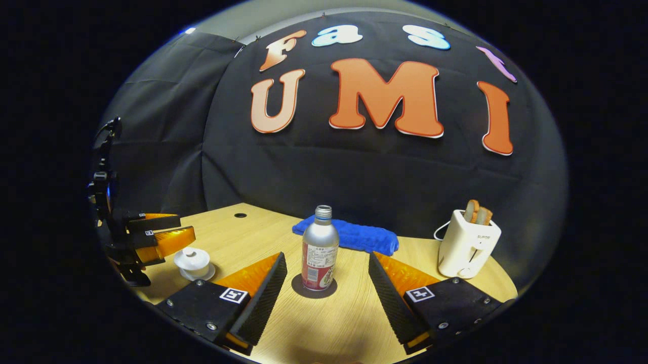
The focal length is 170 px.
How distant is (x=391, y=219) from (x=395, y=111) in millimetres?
428

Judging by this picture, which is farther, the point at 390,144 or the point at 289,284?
the point at 390,144

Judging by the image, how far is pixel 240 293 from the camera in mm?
65

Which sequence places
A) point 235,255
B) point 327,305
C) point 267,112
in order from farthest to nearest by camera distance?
1. point 267,112
2. point 235,255
3. point 327,305

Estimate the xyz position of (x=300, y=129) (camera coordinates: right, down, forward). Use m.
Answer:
(-0.092, -0.239, 0.573)

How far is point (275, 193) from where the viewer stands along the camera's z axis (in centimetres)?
68.7

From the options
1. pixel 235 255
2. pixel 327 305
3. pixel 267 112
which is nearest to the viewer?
pixel 327 305

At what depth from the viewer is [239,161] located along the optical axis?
70.7cm

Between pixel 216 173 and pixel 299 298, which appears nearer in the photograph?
pixel 299 298

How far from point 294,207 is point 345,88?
0.57 meters

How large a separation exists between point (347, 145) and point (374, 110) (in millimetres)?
168

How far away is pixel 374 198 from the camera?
55.3cm

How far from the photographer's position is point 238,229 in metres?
0.51

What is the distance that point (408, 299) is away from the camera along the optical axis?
0.06m

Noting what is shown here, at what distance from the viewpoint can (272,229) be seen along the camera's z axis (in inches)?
21.55

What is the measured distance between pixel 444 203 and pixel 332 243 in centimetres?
46.5

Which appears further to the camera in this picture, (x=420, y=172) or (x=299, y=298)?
(x=420, y=172)

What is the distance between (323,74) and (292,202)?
60.6 centimetres

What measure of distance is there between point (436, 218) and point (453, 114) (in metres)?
0.42

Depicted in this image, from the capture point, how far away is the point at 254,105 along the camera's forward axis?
61.1cm

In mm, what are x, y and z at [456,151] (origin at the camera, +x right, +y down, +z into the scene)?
(439, -130, 404)

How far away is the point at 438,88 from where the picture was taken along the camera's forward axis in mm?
363

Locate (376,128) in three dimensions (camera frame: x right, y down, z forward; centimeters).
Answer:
(16.6, -21.3, 48.7)
